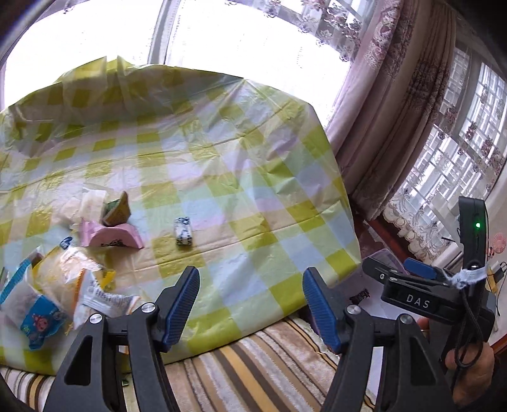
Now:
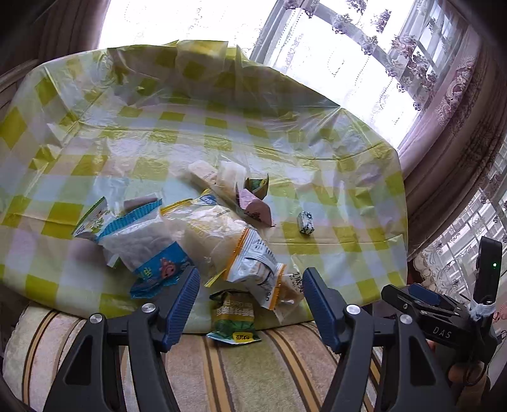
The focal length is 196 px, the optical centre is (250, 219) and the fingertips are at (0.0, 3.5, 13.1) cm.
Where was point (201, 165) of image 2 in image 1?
[71, 204]
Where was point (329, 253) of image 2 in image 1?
[221, 259]
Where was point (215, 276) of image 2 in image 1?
[71, 324]
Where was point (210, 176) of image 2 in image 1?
[77, 212]
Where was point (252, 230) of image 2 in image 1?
[88, 272]
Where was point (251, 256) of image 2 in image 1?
[83, 302]
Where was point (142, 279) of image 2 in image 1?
[26, 335]
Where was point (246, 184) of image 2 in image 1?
[104, 211]
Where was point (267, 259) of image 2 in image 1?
[98, 302]
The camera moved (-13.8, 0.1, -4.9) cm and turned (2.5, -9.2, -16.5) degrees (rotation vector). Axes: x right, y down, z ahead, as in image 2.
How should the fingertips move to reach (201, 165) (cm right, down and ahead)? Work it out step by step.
In image 1: (71, 204)
Lens distortion: too large to triangulate
Depth by eye: about 28.5 cm
Right of the camera: about -7.4 cm
Down from the camera: about -8.2 cm
Offset = (right, down, depth) - fingertips = (-7.4, -8.2, 28.5) - (0.0, 3.5, 13.1) = (-7.4, -11.7, 15.4) cm
Between the fingers? no
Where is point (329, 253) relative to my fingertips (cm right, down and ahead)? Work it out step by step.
In image 1: (221, 259)
Lens distortion: too large to triangulate
Depth by eye: about 28.7 cm
Right of the camera: about 12.5 cm
Down from the camera: about 5.3 cm
Offset = (right, down, depth) - fingertips = (12.5, 5.3, 28.7) - (0.0, 3.5, 13.1) = (12.5, 1.8, 15.6) cm
Between the fingers? no
